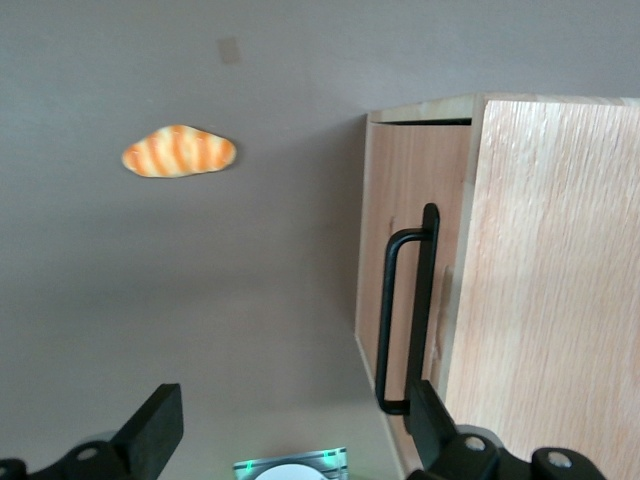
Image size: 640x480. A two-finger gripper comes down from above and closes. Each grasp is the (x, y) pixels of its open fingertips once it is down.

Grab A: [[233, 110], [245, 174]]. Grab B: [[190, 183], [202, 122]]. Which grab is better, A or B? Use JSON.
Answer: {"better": "B", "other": "slips"}

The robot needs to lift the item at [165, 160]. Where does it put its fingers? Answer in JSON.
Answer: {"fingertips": [[173, 118], [188, 182]]}

